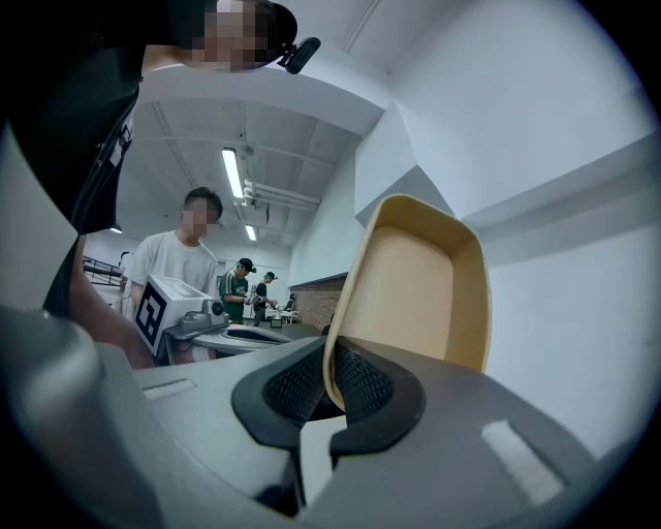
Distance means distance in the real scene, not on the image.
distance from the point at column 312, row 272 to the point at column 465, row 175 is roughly 85.6 in
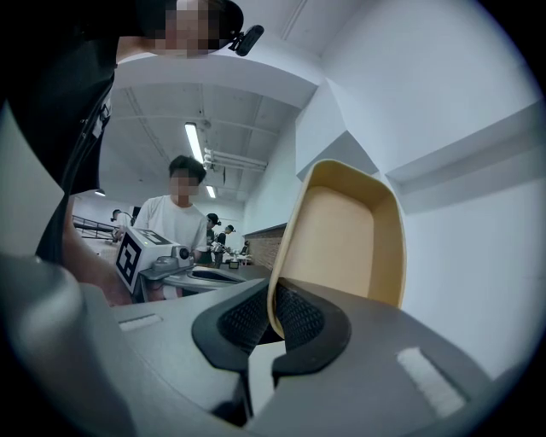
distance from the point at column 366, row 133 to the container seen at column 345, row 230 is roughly 21.9 in
